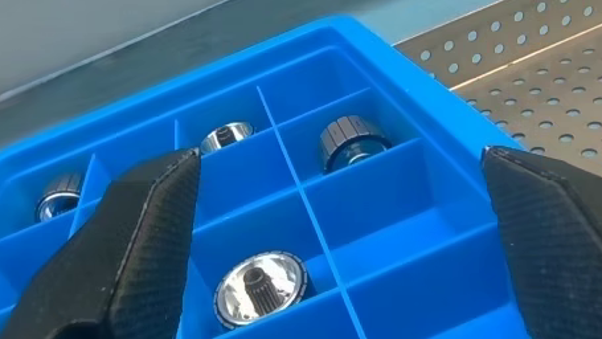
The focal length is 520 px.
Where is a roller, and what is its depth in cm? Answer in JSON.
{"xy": [261, 288], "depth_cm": 17.3}
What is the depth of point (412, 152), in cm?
19.9
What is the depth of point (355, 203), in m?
0.20
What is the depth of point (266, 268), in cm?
17.8
